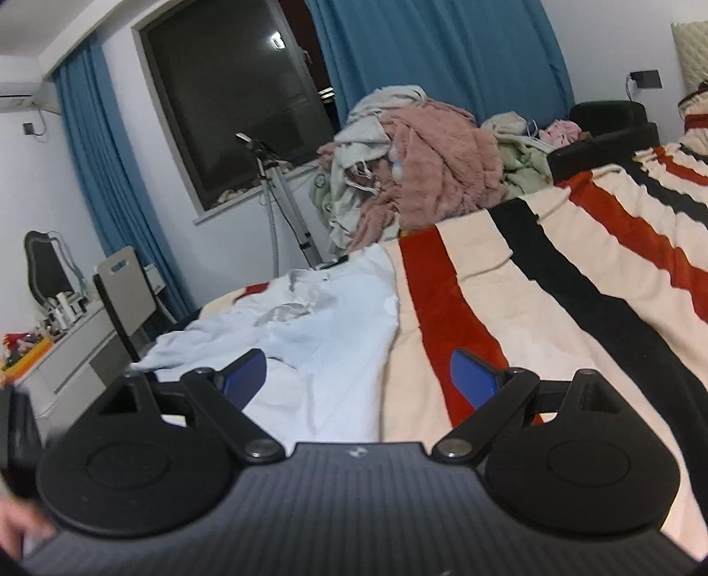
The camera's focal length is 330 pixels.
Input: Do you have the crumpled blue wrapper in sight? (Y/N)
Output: N
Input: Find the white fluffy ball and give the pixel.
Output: not visible
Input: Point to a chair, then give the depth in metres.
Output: [124, 297], 1.2 m
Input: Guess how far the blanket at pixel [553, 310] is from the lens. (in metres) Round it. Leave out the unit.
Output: 0.4
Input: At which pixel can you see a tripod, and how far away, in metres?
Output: [283, 200], 1.4 m
